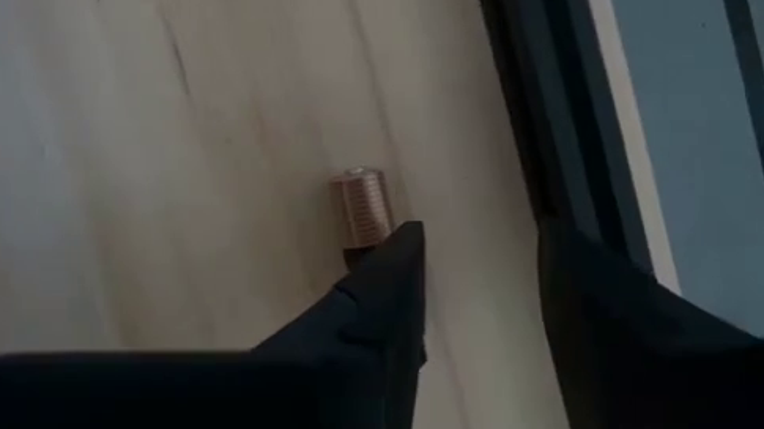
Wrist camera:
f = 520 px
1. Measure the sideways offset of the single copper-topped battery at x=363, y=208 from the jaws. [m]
0.025 m to the left or so.
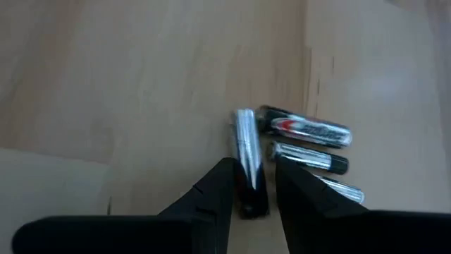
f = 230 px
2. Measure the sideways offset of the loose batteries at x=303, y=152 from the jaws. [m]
0.027 m to the right or so.
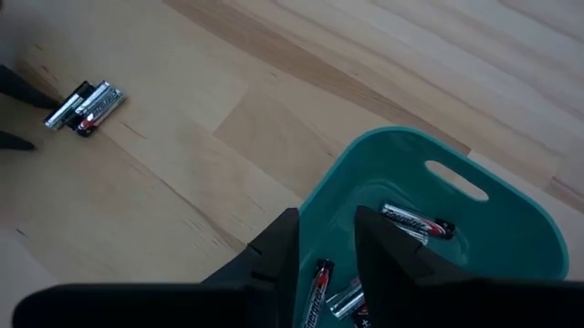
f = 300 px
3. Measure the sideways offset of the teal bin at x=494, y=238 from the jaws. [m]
0.093 m to the right or so.
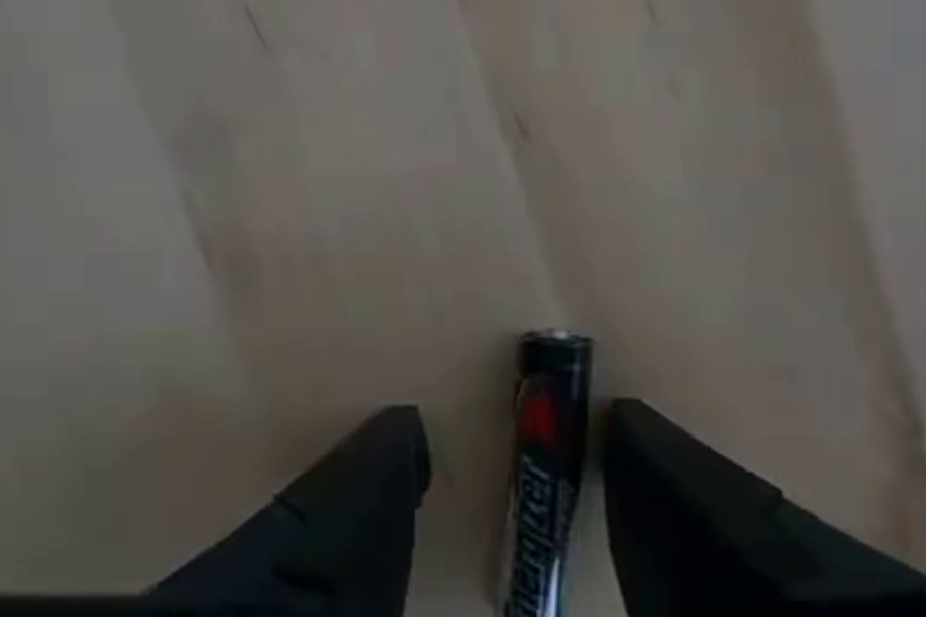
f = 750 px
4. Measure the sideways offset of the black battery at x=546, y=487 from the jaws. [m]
0.005 m to the right or so.
